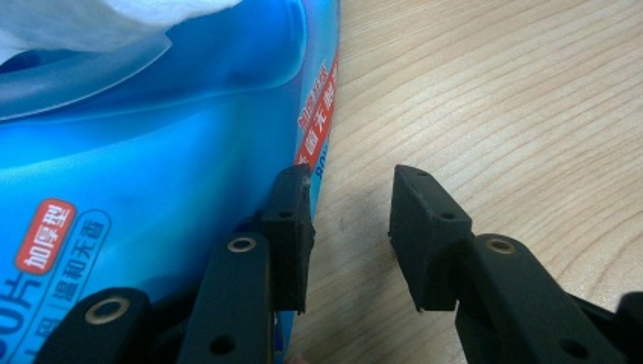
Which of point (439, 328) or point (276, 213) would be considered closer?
point (276, 213)

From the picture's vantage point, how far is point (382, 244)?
11.0 cm

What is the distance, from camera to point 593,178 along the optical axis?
0.116 m

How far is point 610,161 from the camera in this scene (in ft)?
0.388

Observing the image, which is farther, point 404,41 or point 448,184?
point 404,41

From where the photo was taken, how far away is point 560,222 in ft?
0.358

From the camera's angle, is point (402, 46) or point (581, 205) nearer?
point (581, 205)

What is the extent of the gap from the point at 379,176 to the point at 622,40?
0.130 m

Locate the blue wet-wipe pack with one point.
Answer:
(150, 152)

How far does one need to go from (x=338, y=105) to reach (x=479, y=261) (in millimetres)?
94

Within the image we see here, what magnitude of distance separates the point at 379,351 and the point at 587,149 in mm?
106

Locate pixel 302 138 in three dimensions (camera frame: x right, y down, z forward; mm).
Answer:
(-6, -13, 96)

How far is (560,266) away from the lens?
102 mm

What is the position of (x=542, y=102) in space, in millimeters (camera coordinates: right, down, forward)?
(90, -33, 134)

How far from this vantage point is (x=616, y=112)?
128 mm

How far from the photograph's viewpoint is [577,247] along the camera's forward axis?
104mm

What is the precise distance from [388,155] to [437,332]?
63 millimetres

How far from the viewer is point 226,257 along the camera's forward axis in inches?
2.58
